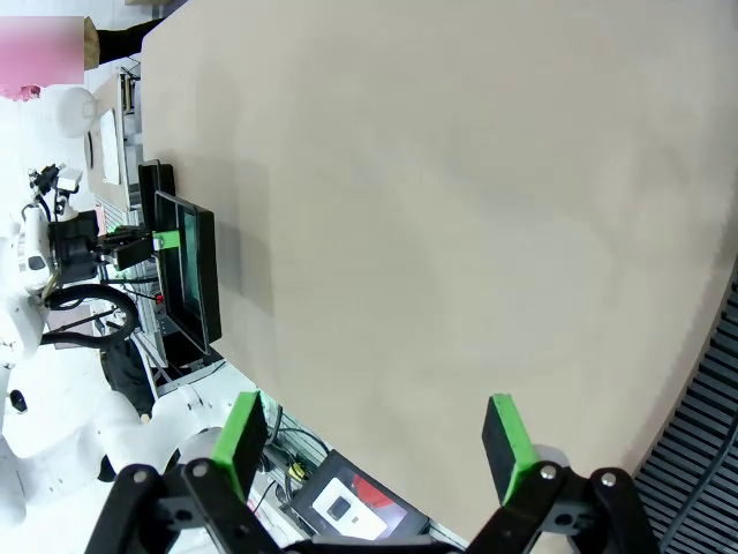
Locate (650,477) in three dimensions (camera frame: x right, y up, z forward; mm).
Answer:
(181, -121, 201)

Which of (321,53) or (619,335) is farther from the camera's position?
(321,53)

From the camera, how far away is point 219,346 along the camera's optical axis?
68.0 centimetres

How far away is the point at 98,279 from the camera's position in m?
1.580

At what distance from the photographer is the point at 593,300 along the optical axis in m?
0.229

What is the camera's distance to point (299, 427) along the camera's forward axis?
2.774 feet

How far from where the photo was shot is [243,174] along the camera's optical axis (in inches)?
18.53

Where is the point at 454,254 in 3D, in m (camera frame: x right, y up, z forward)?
(0.062, 0.025, 0.295)

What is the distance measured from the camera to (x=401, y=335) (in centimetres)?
35.6

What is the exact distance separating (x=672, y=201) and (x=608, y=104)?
0.212 ft

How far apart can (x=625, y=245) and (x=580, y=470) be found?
0.556ft

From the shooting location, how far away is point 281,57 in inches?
14.40

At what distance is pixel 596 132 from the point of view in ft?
0.651

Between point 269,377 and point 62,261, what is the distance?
1.084 feet

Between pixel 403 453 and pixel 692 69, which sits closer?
pixel 692 69

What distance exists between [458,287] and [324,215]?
0.153 metres

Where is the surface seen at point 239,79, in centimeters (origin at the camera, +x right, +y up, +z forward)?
(-15.4, 24.8, 42.9)

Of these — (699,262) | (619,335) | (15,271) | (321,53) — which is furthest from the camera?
(15,271)

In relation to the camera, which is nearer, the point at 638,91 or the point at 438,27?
the point at 638,91

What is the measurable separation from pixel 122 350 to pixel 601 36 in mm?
2132

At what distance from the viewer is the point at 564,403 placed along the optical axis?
259mm

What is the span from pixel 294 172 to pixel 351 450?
1.060 feet

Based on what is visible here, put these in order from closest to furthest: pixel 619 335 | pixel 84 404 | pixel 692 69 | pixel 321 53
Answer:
pixel 692 69, pixel 619 335, pixel 321 53, pixel 84 404
